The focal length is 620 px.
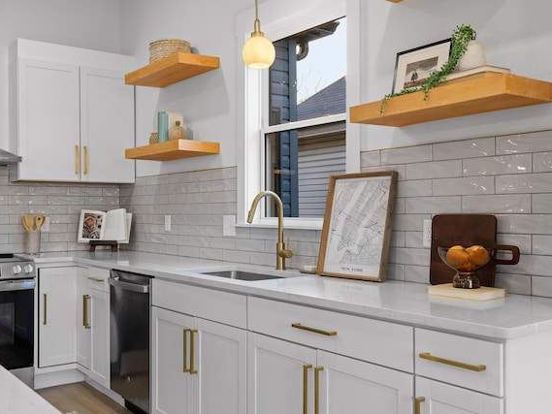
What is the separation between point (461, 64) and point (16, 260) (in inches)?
120

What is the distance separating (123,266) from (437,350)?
2186mm

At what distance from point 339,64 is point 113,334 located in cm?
205

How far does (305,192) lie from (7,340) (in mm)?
2157

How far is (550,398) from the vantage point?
1833mm

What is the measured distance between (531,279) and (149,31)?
3517 millimetres

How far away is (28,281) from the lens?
4.00 meters

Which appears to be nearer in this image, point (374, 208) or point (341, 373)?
point (341, 373)

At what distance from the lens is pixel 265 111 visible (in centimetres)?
370

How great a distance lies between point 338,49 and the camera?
325 centimetres

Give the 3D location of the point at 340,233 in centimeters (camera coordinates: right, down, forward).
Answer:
(30, 12, 289)

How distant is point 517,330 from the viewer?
1.63 metres

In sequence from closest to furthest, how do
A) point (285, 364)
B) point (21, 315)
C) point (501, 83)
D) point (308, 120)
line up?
point (501, 83) < point (285, 364) < point (308, 120) < point (21, 315)

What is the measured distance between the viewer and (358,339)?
2.05 m

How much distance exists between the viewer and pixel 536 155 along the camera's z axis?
2.20 metres

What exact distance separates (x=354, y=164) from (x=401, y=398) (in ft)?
4.23

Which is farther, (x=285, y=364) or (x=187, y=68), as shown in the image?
(x=187, y=68)

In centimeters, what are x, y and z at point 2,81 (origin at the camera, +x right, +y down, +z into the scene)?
(-203, -93, 456)

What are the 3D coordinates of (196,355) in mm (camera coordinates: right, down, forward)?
(-379, 707, 2947)

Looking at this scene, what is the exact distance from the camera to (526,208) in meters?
2.23

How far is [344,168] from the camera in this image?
10.4ft

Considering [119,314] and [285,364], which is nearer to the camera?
[285,364]

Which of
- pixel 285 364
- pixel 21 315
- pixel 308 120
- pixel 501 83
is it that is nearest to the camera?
pixel 501 83
